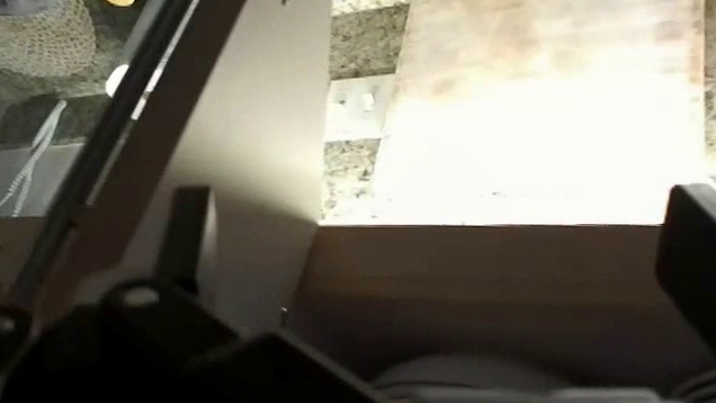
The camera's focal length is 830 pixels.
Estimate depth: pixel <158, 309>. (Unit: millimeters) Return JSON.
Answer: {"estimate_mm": 112}
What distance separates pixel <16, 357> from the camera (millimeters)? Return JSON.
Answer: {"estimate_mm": 100}
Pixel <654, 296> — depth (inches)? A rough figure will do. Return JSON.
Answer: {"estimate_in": 21}
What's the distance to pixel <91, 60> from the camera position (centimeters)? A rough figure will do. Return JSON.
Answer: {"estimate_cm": 142}
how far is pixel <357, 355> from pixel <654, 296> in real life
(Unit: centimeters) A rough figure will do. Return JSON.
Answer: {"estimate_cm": 26}
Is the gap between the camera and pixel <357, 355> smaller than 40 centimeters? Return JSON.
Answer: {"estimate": false}
